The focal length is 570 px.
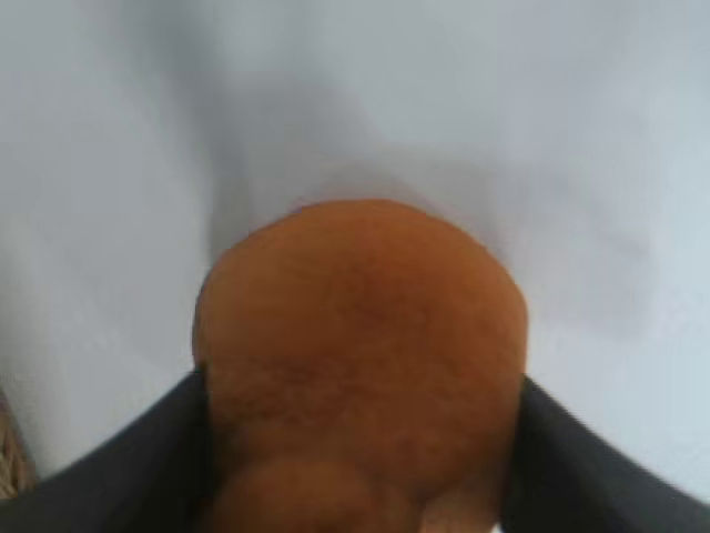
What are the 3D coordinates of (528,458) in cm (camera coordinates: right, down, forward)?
(2.8, 3.4, 9.5)

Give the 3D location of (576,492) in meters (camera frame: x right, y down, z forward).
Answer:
(0.029, 0.032, 0.077)

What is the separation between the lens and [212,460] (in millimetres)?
98

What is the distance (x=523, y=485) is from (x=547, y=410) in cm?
1.4

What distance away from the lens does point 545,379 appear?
0.537 ft

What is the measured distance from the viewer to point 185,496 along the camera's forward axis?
0.09 meters

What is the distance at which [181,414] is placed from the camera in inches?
3.66

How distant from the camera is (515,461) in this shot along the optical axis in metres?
0.10

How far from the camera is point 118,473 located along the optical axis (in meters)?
0.08

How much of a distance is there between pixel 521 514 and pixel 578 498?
0.03m

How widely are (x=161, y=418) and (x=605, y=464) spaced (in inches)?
2.66

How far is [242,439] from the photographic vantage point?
93 mm

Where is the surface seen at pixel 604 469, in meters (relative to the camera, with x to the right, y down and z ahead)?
(0.034, 0.030, 0.080)

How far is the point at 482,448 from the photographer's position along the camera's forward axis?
95 millimetres

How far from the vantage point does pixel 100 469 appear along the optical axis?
77 mm

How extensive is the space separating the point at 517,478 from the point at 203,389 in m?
0.06
